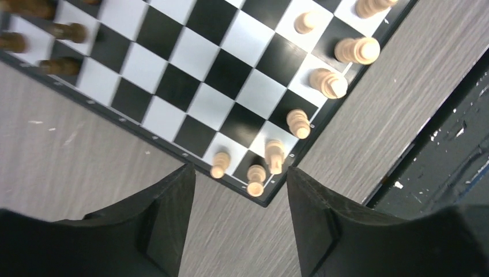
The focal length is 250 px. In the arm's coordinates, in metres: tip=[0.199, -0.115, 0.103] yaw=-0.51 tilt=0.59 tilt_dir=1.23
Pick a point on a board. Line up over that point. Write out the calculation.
Board: at (198, 66)
Going straight down, the gripper lands at: (250, 134)
Gap right in the image ≈ -0.043 m
Gap up in the image ≈ 0.058 m
Image right, in the arm's axes = (cos(yaw), sin(yaw)) = (cos(-0.51), sin(-0.51)) = (0.873, -0.488)
Image up, in the arm's axes = (-sin(yaw), cos(yaw)) = (0.488, 0.873)
Move = gap right × image right + gap up × image up = -0.043 × (0.873, -0.488) + 0.058 × (0.488, 0.873) = (-0.009, 0.072) m
New position = tip + move = (0.199, -0.115) + (-0.009, 0.072) = (0.190, -0.043) m
Distance to move = √((-0.009)² + 0.072²) = 0.073 m
Lined up to begin with (within 0.02 m)? 0.073 ≥ 0.02, so no
